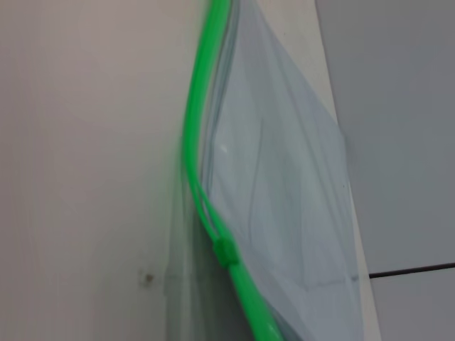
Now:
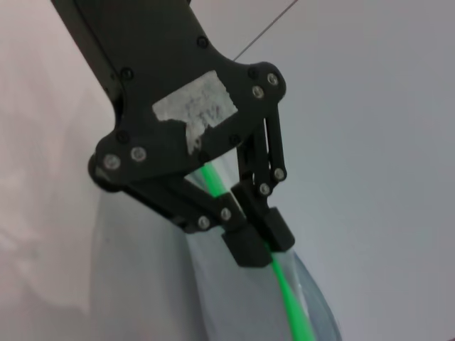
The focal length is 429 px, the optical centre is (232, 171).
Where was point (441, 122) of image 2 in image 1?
out of view
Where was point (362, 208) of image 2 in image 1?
out of view
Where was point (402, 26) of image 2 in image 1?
out of view
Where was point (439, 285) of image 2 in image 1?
out of view
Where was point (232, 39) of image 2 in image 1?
out of view
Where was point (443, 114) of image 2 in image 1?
out of view
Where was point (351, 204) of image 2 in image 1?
out of view
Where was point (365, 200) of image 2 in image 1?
out of view
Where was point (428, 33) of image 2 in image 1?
out of view
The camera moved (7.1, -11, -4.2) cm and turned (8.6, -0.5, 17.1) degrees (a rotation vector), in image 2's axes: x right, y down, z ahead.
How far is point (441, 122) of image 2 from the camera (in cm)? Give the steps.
Same point in image 1: out of view, so can't triangulate
Estimated depth: about 40.6 cm
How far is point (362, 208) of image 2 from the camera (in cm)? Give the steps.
Same point in image 1: out of view, so can't triangulate
Estimated depth: about 44.3 cm
